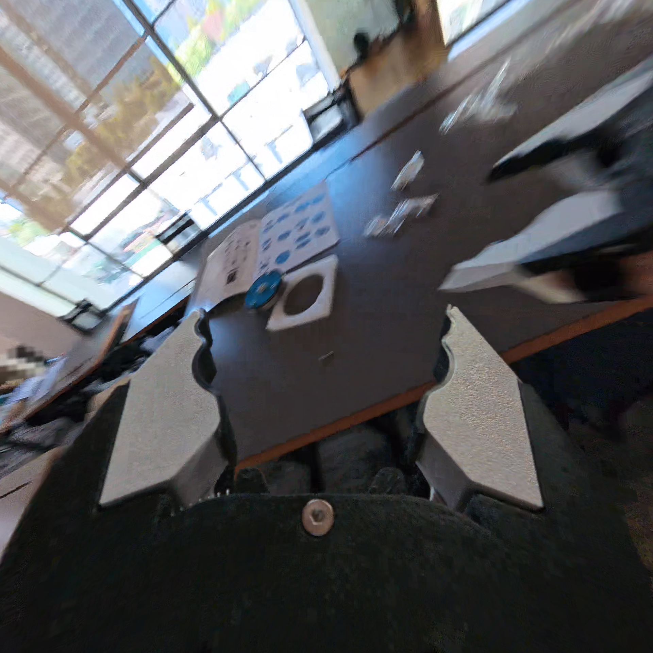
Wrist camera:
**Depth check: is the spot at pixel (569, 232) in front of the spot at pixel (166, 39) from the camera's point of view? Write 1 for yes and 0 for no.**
1

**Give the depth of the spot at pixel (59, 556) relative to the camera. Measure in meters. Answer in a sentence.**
It's 0.05 metres away.

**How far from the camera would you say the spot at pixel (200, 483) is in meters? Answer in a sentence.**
I'd say 0.07 metres.

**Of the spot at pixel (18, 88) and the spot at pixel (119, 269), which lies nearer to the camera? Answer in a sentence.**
That would be the spot at pixel (18, 88).

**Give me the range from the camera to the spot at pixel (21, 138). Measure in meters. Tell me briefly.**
About 2.81 metres.

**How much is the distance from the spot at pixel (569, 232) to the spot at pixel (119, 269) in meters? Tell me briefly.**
approx 5.15 metres

